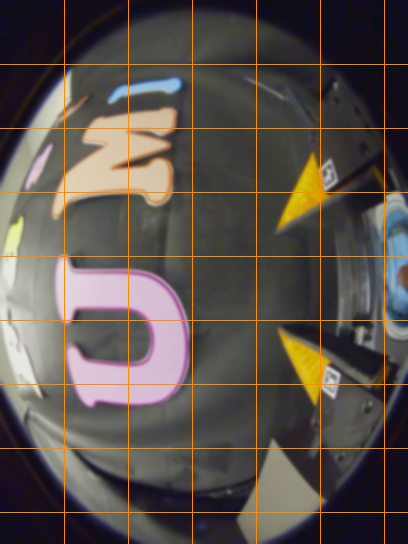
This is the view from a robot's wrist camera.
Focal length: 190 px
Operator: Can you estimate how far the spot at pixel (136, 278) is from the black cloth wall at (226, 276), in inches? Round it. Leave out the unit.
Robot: 6
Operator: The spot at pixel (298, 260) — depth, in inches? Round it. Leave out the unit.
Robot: 12
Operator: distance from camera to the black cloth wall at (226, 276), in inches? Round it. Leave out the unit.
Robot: 11
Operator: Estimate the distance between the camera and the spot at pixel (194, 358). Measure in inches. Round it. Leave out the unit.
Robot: 11
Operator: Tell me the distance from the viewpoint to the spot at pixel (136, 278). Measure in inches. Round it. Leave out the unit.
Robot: 10
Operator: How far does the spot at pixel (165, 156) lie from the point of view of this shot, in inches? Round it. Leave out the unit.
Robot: 11
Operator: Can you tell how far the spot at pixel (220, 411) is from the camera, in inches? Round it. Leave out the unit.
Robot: 11
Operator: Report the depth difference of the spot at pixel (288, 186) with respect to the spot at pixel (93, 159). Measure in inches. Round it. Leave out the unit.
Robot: 3
